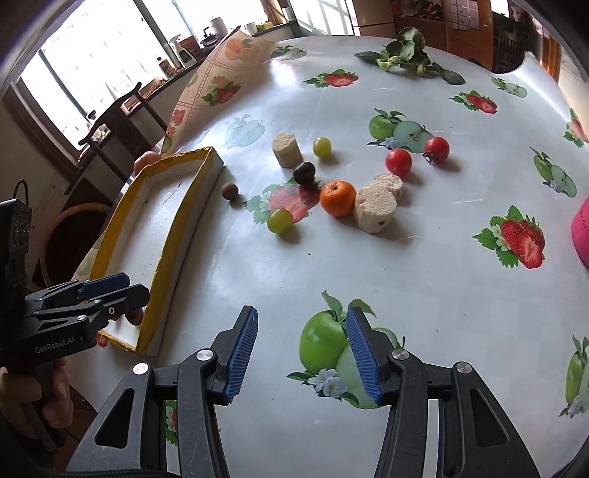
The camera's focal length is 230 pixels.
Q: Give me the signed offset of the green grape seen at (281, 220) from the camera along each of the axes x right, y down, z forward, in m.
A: [-0.019, -0.031, 0.214]
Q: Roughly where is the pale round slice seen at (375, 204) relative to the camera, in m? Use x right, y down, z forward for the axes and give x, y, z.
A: [0.062, -0.040, 0.179]
